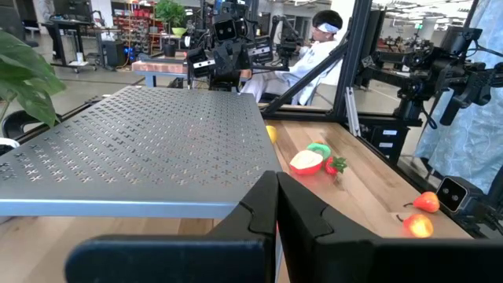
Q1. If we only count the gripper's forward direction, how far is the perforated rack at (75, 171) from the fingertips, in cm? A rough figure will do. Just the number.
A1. 7

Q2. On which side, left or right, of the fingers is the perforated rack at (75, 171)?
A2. left

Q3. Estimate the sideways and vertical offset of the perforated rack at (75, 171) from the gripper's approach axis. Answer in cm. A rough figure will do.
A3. left by 14, then down by 3

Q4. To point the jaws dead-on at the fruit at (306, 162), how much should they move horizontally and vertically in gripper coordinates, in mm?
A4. right by 93, then down by 146

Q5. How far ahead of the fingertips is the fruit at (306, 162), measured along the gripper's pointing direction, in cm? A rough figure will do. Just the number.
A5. 36

